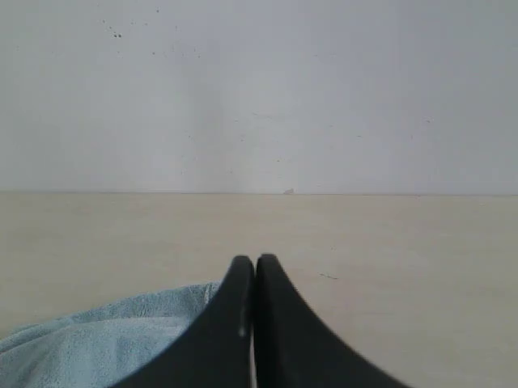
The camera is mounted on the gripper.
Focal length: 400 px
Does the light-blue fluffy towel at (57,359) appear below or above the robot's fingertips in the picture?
The light-blue fluffy towel at (57,359) appears below the robot's fingertips in the picture.
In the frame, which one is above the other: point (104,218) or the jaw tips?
Point (104,218) appears above the jaw tips in the frame.
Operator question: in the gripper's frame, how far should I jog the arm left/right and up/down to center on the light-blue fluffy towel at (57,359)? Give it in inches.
Move 7.4 in to the left and 8.9 in down.
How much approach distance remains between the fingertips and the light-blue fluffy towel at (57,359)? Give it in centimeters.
20.0 cm from the fingertips.
